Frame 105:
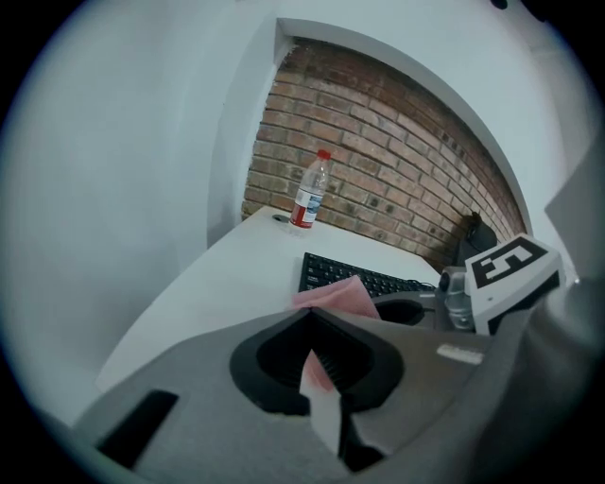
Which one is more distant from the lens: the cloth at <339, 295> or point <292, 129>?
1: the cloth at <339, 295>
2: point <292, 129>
2
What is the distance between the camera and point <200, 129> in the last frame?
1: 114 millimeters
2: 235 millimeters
2
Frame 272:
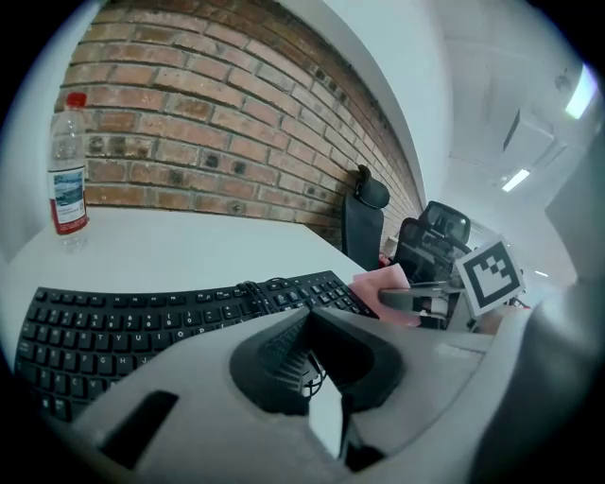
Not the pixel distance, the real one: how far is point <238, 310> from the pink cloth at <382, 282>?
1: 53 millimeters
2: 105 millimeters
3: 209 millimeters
3
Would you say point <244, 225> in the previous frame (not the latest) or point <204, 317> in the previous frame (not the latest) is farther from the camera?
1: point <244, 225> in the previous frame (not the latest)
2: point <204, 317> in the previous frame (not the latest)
1
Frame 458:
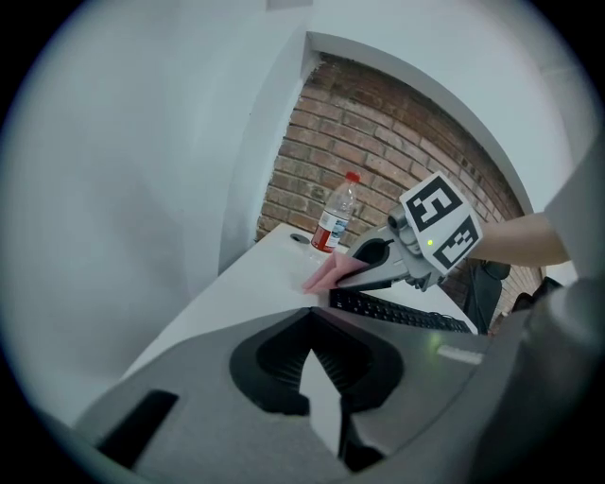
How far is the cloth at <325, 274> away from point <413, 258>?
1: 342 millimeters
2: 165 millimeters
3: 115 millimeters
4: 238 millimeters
3
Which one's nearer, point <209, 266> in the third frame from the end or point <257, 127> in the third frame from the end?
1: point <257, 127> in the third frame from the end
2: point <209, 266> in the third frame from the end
2
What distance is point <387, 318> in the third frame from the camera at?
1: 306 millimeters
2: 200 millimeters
2
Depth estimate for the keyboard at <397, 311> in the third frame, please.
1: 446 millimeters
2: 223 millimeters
2
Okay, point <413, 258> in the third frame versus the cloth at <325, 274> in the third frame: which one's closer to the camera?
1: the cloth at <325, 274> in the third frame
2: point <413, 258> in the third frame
2
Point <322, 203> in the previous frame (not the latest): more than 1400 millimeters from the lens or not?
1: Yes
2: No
2
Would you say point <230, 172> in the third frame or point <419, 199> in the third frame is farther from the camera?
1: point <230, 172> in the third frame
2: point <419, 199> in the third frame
1
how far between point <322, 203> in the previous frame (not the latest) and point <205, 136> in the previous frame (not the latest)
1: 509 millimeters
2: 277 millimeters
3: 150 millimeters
1
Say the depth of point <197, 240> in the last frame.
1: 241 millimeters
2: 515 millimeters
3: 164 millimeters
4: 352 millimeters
4
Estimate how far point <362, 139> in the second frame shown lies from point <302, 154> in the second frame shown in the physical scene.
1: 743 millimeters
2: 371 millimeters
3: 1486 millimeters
2
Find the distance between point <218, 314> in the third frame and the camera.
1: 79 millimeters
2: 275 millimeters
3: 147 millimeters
3
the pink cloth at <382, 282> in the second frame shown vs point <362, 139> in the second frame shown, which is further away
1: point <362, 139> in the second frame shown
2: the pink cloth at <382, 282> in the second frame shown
1
